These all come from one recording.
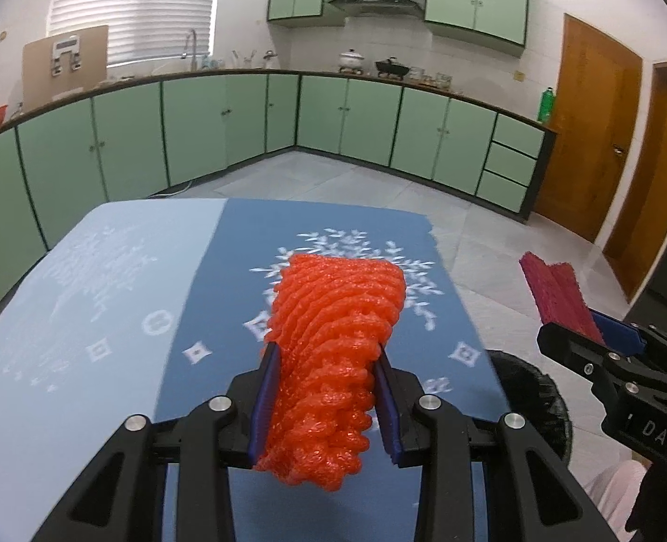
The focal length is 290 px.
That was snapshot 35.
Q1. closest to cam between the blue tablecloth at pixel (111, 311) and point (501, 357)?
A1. the blue tablecloth at pixel (111, 311)

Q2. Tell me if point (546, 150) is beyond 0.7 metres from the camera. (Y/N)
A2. Y

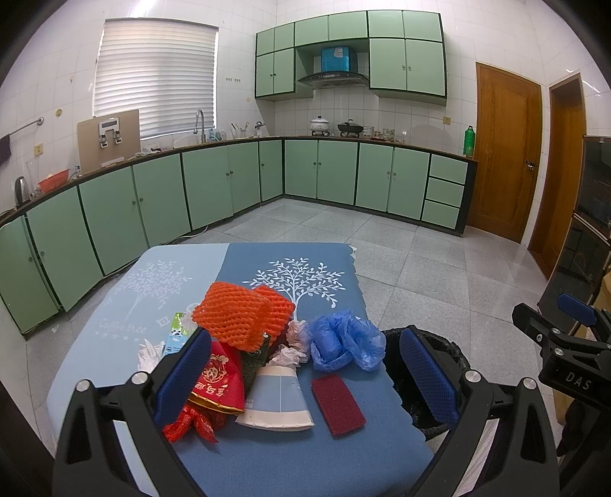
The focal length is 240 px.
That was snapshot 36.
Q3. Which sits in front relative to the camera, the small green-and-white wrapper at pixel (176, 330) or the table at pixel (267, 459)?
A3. the table

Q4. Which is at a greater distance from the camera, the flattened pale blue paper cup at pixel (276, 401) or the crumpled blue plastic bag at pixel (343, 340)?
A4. the crumpled blue plastic bag

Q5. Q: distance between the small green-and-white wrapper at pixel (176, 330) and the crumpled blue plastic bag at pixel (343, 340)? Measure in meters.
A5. 0.25 metres

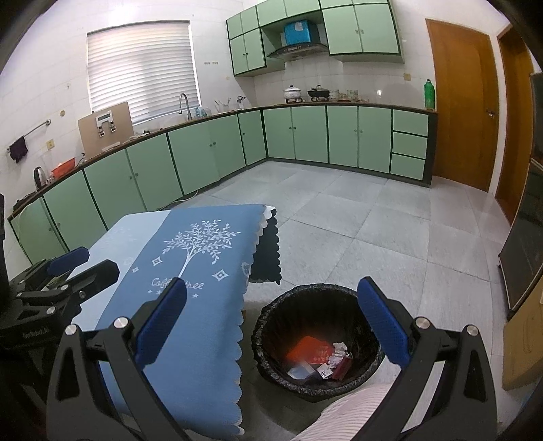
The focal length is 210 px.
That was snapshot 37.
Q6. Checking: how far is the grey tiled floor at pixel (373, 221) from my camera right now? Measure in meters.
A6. 1.32 metres

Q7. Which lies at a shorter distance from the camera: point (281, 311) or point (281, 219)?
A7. point (281, 311)

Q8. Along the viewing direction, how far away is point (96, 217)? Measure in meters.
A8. 1.30 metres

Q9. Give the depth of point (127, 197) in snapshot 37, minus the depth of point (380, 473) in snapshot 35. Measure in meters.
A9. 1.35 metres

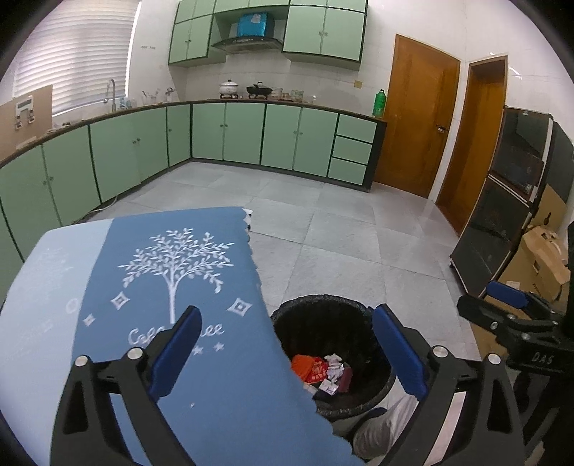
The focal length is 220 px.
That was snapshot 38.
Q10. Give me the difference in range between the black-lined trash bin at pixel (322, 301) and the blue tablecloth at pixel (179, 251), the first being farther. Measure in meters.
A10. 0.22 metres

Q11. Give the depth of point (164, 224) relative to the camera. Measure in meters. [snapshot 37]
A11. 0.59 metres

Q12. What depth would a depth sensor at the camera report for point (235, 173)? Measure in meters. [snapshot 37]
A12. 2.49 metres

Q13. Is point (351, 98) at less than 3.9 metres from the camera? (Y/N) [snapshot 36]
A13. Y

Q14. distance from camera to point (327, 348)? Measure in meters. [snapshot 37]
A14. 0.58 metres

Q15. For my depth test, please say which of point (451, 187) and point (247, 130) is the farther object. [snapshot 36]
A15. point (247, 130)

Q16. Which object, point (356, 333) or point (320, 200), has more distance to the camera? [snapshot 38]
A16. point (320, 200)

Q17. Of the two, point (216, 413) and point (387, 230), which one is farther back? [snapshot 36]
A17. point (387, 230)

